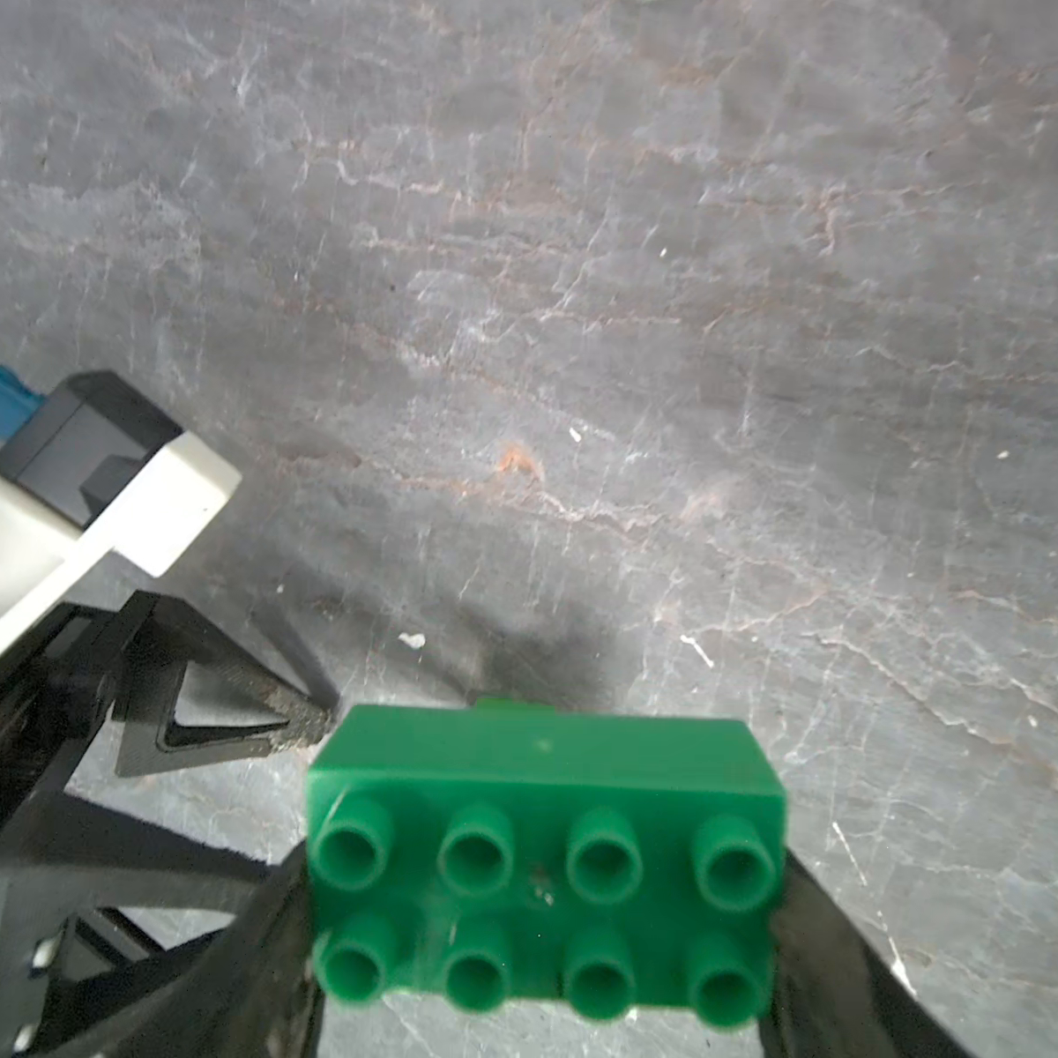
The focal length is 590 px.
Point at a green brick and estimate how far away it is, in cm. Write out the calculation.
Location: (540, 853)
Edge pixels: (310, 846), (781, 875)
Span in the image = √((781 - 310)² + (875 - 846)²) = 472 px
Physical span ≈ 5.9 cm
Depth = focal length · physical span / span in the image = 590 · 5.9 / 472 = 7.4 cm
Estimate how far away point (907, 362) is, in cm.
21.1
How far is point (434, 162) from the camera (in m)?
0.240
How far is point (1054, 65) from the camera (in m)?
0.199
